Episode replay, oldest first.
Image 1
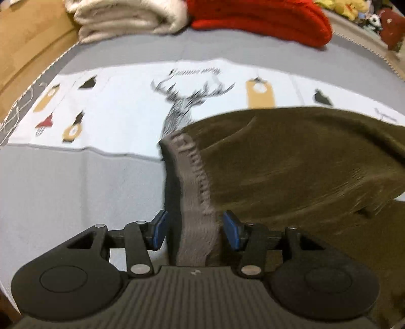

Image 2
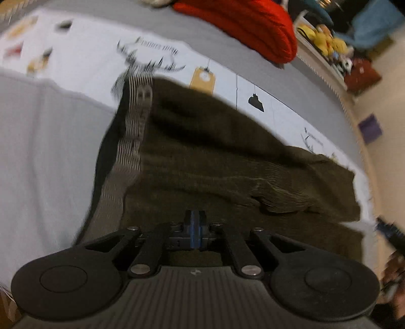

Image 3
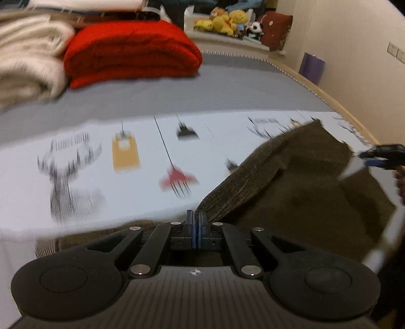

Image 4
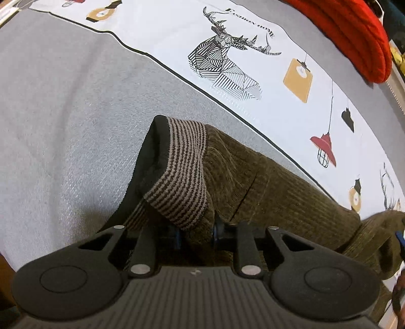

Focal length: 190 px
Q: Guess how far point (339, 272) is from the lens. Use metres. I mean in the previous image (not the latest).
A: Around 0.047 m
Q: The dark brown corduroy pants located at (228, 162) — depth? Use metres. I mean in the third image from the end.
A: Around 0.321 m
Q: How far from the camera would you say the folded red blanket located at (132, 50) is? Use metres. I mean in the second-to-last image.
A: Around 0.566 m
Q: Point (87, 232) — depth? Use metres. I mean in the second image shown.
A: Around 0.195 m
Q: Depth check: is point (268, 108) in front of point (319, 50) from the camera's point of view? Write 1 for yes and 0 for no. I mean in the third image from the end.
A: 1
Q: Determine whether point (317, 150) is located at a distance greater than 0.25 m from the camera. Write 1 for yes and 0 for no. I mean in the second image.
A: 1
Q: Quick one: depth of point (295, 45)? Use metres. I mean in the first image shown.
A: Around 0.557 m
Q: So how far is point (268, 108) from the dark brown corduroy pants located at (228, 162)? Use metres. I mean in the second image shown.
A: Around 0.287 m
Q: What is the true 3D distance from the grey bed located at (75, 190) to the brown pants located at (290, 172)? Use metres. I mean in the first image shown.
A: Around 0.352 m
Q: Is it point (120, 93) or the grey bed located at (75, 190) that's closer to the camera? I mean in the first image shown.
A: The grey bed located at (75, 190)
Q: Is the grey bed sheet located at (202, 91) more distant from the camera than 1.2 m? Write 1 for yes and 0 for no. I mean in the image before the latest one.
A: 0
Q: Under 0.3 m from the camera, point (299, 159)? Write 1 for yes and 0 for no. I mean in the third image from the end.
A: 0
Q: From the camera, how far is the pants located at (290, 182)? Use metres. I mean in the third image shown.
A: Around 0.382 m
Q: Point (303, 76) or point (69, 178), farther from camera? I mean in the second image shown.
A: Point (303, 76)
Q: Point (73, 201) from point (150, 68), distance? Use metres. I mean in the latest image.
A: Around 0.183 m
